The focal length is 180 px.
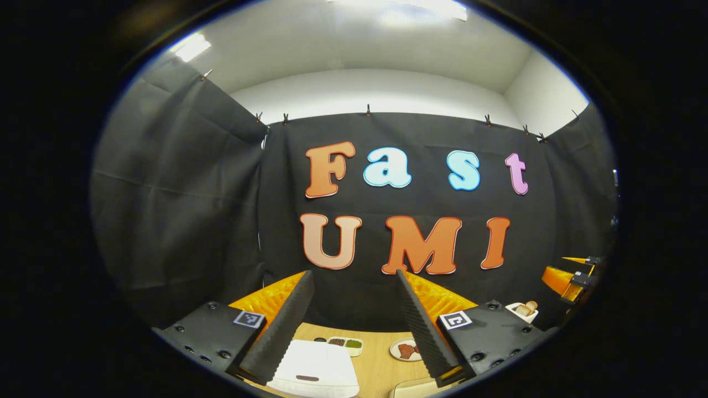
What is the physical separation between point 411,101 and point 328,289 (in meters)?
1.593

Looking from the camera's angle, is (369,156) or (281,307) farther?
(369,156)

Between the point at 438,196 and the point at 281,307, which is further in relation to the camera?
the point at 438,196

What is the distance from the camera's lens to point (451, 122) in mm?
872

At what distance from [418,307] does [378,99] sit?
4.903ft

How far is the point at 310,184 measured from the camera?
932 millimetres

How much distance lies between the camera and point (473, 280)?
64.6cm

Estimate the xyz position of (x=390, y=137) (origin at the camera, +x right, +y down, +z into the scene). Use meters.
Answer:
(0.194, -0.396, 0.915)

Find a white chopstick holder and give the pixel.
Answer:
(522,312)

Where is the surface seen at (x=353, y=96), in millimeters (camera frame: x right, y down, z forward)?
(-14, -960, 1208)

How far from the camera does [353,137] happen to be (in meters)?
0.950

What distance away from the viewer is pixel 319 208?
903mm

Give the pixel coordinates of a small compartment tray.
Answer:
[345,344]

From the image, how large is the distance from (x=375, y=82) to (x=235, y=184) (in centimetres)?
143.4

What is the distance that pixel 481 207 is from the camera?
0.725m

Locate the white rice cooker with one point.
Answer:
(316, 368)

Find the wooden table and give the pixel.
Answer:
[376,362]

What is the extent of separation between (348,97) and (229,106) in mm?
939

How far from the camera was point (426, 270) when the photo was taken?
72.4cm

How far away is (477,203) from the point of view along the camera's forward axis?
736 mm
